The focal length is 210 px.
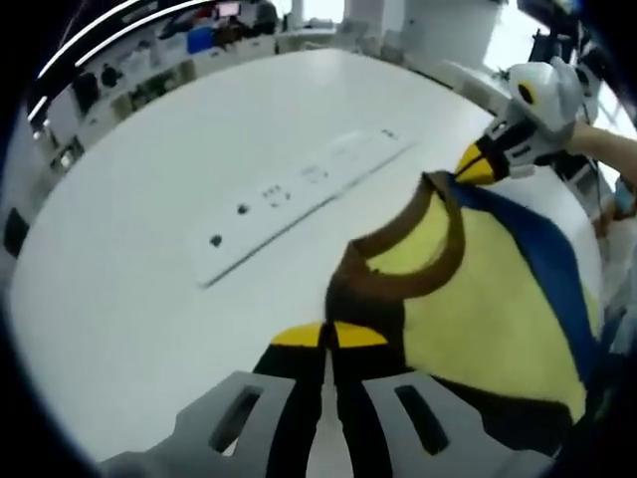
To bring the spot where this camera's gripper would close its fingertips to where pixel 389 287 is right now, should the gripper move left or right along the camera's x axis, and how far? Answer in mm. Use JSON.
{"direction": "right", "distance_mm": 45}

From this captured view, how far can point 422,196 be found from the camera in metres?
0.184

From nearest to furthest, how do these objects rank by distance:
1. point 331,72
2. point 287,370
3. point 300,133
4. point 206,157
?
point 287,370, point 206,157, point 300,133, point 331,72

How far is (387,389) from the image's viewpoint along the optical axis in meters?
0.052

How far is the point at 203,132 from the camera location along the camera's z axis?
0.236 m

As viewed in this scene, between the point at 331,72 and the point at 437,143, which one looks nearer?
the point at 437,143

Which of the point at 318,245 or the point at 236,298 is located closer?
the point at 236,298

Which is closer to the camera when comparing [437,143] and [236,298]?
[236,298]

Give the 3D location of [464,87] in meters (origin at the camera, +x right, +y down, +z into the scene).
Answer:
(1.231, -1.312, 1.235)

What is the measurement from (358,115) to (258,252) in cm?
24.4

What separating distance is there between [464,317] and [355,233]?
0.356 feet

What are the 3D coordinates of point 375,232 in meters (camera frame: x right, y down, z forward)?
(0.037, -0.001, 0.155)

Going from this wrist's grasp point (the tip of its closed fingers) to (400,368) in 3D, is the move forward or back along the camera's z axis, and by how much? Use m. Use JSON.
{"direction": "back", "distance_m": 0.061}

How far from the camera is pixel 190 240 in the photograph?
5.90 inches

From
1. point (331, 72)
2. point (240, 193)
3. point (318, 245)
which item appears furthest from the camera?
point (331, 72)

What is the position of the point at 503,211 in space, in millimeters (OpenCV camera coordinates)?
(199, -25, 176)

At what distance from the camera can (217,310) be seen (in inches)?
4.88

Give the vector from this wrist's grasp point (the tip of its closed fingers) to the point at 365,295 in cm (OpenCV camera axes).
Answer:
(2.8, -1.1, 0.6)

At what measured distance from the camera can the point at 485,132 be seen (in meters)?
0.173

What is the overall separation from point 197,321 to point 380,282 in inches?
5.10

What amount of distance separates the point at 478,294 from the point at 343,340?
4.87 inches

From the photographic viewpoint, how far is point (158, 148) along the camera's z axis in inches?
8.71

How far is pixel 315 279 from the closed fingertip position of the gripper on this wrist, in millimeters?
27

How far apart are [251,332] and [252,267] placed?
0.151 ft

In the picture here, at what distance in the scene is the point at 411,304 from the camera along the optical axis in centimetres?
12.9

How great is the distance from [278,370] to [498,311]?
0.572 ft

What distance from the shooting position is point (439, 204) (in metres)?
0.180
